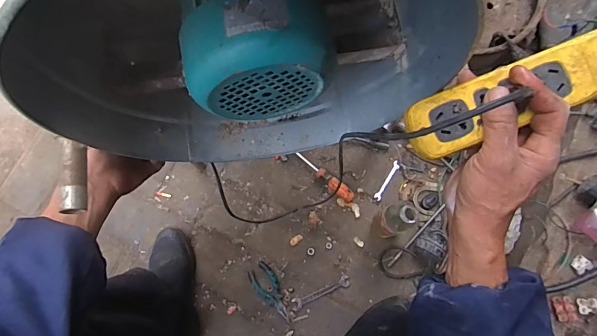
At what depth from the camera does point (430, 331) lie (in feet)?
1.169

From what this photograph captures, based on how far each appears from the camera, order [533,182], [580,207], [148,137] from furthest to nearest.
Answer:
1. [580,207]
2. [148,137]
3. [533,182]

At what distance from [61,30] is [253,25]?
0.239 metres

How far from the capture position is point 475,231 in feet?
1.078

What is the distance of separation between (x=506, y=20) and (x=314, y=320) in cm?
87.3

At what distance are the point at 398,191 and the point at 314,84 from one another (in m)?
0.658

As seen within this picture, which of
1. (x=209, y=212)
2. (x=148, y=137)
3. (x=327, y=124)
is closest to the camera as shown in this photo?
(x=148, y=137)

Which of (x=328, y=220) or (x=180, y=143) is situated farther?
(x=328, y=220)

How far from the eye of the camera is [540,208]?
82.8 cm

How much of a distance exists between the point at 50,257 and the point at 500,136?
0.433 metres

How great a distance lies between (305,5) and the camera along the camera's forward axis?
0.310m

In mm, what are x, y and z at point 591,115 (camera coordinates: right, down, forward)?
(646, -115, 830)

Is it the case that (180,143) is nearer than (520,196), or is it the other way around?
(520,196)

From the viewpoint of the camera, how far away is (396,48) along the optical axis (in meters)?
0.451

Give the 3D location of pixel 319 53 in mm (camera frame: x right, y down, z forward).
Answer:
(17, -94, 308)

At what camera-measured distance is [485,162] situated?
314 millimetres

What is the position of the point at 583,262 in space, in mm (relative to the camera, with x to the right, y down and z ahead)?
(557, 184, 735)

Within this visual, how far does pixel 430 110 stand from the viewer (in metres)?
0.337

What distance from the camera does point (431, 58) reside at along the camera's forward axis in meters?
0.403

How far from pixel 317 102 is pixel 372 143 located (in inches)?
18.35

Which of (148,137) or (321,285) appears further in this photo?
(321,285)

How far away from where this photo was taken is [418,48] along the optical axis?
0.428 meters

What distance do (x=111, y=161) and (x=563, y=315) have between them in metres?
0.830
